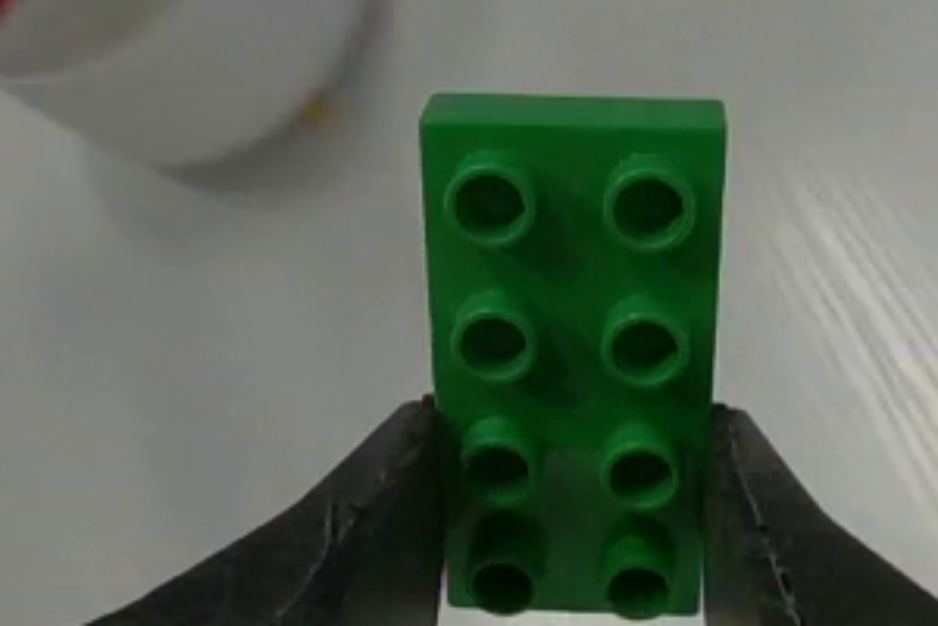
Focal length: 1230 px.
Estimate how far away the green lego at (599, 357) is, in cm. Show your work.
Physical size ~ 3.1 cm
Edge pixels: (431, 352), (710, 361)
Size in pixels = sqrt((710 - 431)**2 + (361 - 352)**2) = 279 px
Distance = focal length * physical size / size in pixels = 1230 * 3.1 / 279 = 13.7 cm
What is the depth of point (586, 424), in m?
0.138
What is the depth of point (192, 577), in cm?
9.1
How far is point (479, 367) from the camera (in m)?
0.133
